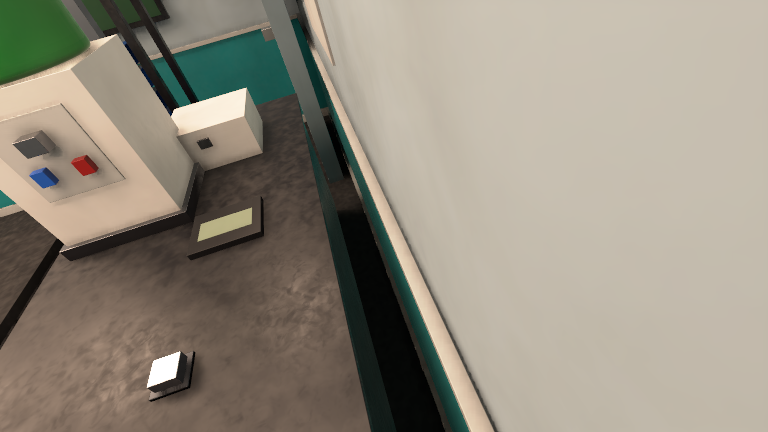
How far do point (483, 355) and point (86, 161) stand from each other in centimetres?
121.1

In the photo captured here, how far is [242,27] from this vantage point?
312.1cm

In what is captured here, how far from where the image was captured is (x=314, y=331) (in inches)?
32.87

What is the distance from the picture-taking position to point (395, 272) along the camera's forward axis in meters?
1.535

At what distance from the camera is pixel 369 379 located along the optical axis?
1062 mm

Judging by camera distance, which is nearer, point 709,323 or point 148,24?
point 709,323

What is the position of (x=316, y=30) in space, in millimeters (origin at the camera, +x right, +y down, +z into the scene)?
(-283, -777, 1474)

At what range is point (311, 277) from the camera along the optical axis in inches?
37.83

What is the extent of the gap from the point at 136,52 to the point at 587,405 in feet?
8.641

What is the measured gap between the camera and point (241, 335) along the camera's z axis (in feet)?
2.845

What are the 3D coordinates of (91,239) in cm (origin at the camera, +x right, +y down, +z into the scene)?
(-101.5, 8.2, 122.0)

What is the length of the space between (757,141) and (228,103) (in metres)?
1.745

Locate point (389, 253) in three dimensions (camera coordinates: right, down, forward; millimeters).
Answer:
(23, 160, 1502)

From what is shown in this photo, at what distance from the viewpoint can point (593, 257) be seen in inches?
6.44

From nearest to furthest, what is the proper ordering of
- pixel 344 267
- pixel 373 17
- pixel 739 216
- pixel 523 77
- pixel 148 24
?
pixel 739 216
pixel 523 77
pixel 373 17
pixel 344 267
pixel 148 24

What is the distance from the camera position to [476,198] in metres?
0.290

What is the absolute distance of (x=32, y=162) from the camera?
1.023m

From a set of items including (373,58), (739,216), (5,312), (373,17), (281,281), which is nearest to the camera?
(739,216)

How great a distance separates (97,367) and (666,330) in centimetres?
116.4

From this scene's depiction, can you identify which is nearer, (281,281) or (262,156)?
(281,281)

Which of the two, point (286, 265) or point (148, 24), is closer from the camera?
point (286, 265)

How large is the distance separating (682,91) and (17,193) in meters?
1.541

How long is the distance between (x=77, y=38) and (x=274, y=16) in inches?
47.90
